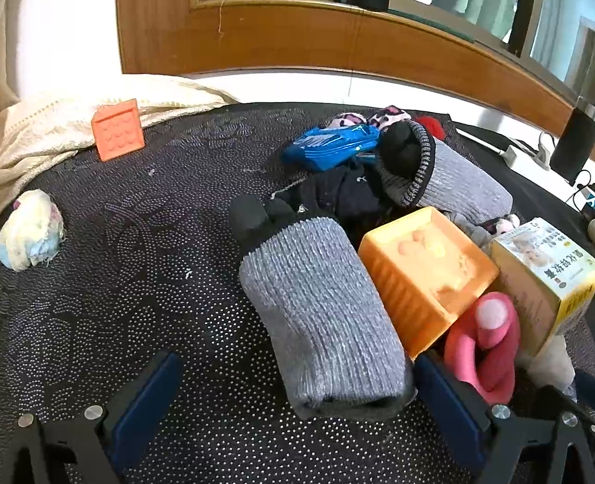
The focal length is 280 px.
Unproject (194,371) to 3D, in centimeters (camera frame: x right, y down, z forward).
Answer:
(-5.1, 6.2, 12.1)

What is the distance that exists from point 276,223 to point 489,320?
0.333ft

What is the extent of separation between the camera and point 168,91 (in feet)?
1.025

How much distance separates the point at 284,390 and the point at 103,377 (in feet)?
0.320

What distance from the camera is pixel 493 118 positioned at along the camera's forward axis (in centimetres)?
45.3

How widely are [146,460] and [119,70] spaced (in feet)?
1.447

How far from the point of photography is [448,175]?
14.9 cm

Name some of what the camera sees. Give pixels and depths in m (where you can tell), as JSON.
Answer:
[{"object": "yellow medicine box", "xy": [545, 278]}, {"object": "pink knotted foam tube", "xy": [486, 346], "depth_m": 0.096}, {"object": "dark dotted tablecloth", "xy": [111, 314], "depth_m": 0.135}, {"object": "grey rolled sock", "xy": [321, 310], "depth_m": 0.096}]

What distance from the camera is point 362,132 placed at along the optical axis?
0.565 ft

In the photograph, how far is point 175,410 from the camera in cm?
10.6

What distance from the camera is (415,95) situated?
408 mm

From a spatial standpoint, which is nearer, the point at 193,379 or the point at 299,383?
the point at 299,383

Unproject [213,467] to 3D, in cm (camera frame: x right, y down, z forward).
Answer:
(-3.7, 9.7, 8.9)

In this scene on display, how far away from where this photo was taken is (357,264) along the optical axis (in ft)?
0.373

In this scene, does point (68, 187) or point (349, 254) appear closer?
point (349, 254)

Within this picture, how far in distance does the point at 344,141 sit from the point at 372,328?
119 mm

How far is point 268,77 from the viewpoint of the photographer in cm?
35.8

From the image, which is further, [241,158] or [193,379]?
[241,158]
